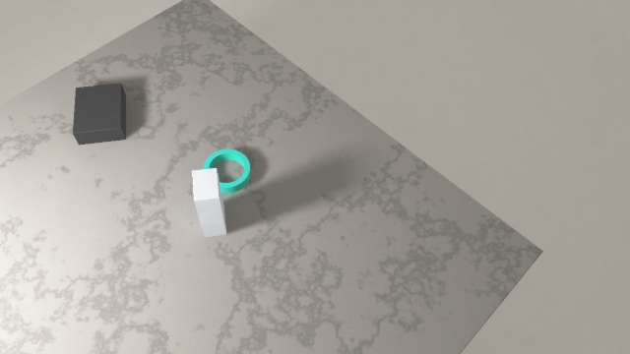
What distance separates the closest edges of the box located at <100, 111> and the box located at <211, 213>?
25.6 cm
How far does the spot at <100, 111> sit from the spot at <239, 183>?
35.7 cm
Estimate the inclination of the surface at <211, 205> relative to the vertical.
0°
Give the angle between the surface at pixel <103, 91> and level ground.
0°
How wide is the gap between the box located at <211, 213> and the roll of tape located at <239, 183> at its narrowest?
3.3 cm
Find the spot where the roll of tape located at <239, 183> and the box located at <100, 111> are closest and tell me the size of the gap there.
19.9 cm
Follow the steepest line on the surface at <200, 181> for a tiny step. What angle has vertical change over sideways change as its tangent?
0°
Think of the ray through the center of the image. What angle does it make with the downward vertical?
33°
